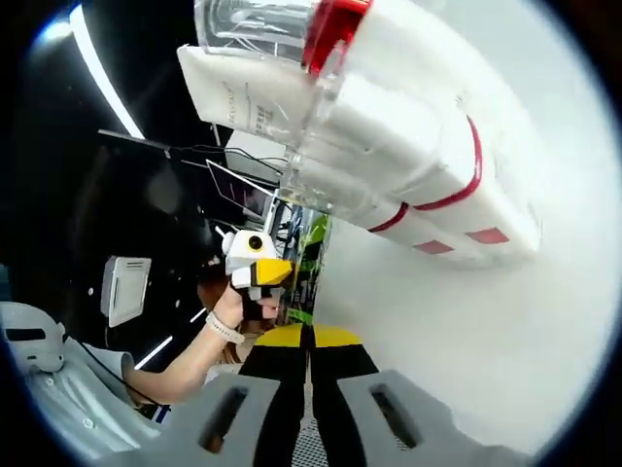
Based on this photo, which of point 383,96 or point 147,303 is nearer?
point 383,96

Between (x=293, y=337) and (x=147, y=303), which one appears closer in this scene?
(x=293, y=337)

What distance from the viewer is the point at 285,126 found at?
8.5 cm

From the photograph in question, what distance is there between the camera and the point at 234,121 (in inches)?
3.46

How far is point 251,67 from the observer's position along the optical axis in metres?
0.06

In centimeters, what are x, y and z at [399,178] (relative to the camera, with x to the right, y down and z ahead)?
(2.2, -1.3, 4.4)

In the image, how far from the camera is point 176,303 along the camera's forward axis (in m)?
3.38

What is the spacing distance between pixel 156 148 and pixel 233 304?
416 mm

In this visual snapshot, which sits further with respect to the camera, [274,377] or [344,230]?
[344,230]

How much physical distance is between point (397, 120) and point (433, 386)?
140 mm

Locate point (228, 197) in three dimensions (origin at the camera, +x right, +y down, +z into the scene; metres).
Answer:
(-0.344, -0.154, 0.826)

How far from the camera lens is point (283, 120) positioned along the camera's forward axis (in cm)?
8.2

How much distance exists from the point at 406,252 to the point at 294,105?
0.477ft

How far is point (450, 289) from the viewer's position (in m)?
0.10

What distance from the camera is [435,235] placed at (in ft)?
0.21

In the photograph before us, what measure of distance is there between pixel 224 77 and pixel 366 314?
0.22m

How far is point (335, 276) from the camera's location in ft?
1.01
